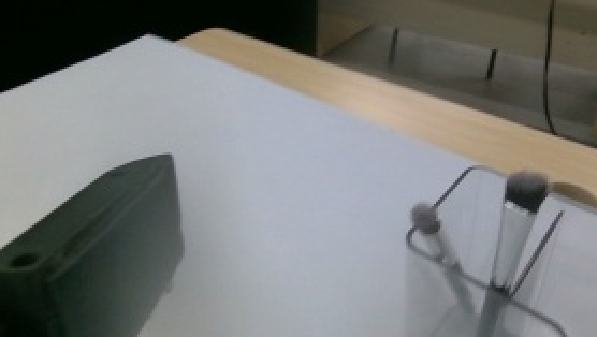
The distance from the camera to the smaller brush located at x=426, y=215 is 18.8 cm.
Judging by eye, the holder located at x=537, y=335 is 15.3 cm from the camera.
The camera sees the spot at x=310, y=46 at a depth of 149.1 cm.
A string stretched from the smaller brush located at x=426, y=215 to the dark-headed brush located at x=525, y=187 would measure 6.9 cm.
